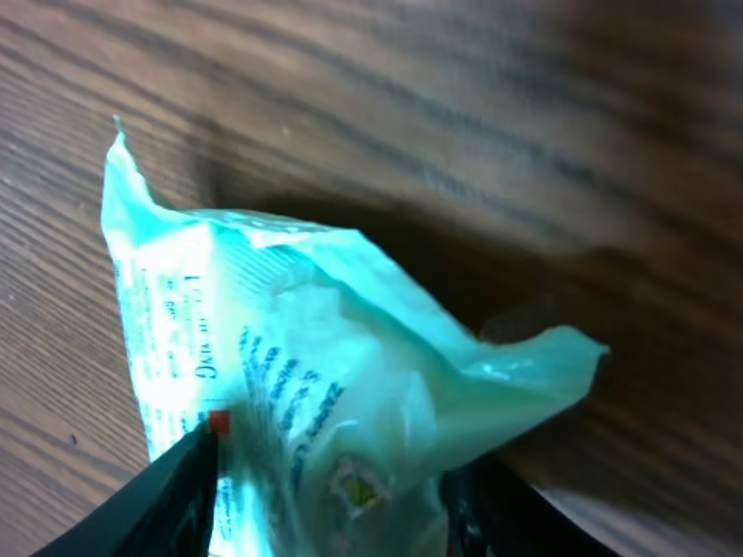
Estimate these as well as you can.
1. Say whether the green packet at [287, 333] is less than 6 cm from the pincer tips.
Yes.
